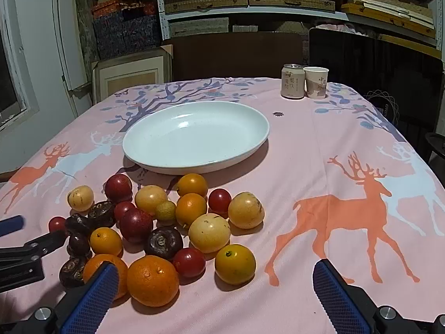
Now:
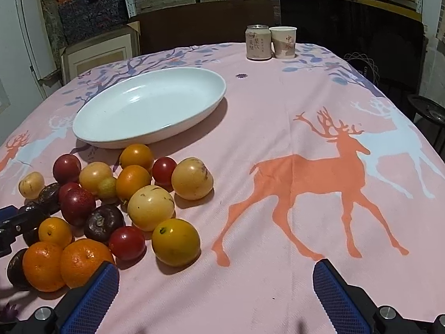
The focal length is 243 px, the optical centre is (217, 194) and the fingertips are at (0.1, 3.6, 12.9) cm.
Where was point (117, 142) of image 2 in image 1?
[171, 168]
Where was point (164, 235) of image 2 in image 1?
[229, 257]
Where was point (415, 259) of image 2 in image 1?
[425, 287]
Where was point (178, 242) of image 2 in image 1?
[241, 264]
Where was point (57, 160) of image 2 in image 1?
[110, 179]
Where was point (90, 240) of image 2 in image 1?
[158, 257]
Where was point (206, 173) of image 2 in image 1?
[260, 207]
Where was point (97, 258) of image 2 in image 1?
[167, 273]
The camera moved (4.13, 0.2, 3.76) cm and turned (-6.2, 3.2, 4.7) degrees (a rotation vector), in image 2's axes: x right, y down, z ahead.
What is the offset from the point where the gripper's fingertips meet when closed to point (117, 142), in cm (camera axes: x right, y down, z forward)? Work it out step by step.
In image 1: (171, 168)
Lens distortion: too large to triangulate
Estimated depth ≈ 27.0 cm
Right of the camera ≈ -12.1 cm
Down from the camera ≈ -6.3 cm
From the fingertips = (right, down, depth) - fingertips = (-12.1, -6.3, 27.0) - (0.1, 3.6, 12.9) = (-12.2, -9.9, 14.1) cm
Between the fingers? no
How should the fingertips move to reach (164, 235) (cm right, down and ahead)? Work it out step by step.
In image 1: (229, 257)
Lens distortion: small
With the camera's turn undone = (229, 257) rotated by (6.2, -3.2, -4.7) degrees = (219, 229)
Disparity in x = 219 - 164 = 55 px
Pixels from centre = 219 - 217 = 2 px
Depth = (focal length × move right - pixels from centre × move ahead) / disparity = (243 × 4.13 - 2 × 3.76) / 55 = (1003.59 - 7.52) / 55 = 996.07 / 55 = 18.1 cm
Right of the camera ≈ -4.1 cm
Down from the camera ≈ 3.1 cm
From the fingertips = (right, down, depth) - fingertips = (-4.1, 3.1, 18.1) - (0.1, 3.6, 12.9) = (-4.2, -0.5, 5.2) cm
Between the fingers? no
